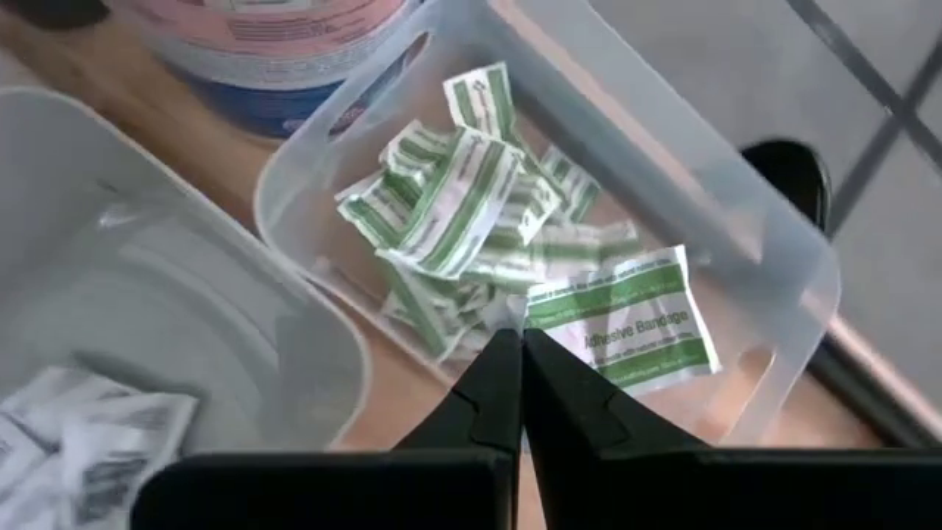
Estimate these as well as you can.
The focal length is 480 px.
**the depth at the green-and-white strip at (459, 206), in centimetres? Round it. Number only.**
20

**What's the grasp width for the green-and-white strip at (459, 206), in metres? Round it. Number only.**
0.03

